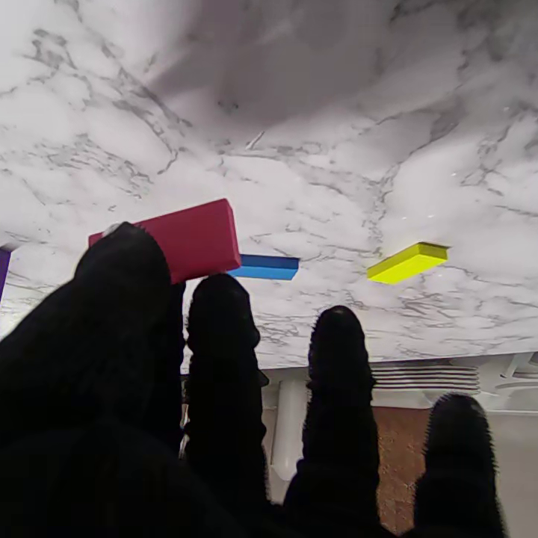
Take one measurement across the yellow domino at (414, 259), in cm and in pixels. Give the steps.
Actual size ≈ 4.6 cm
Opposite edges: (370, 280), (444, 246)
Size in pixels = sqrt((444 - 370)^2 + (280 - 246)^2) = 81 px
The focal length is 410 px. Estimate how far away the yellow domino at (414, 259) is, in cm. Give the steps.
Distance = focal length * actual size / size in pixels = 410 * 4.6 / 81 = 23.3 cm
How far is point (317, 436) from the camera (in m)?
0.133
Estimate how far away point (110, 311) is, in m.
0.076
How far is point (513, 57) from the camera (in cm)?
10.8
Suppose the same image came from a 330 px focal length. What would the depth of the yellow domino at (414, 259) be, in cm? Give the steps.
Distance = focal length * actual size / size in pixels = 330 * 4.6 / 81 = 18.7 cm
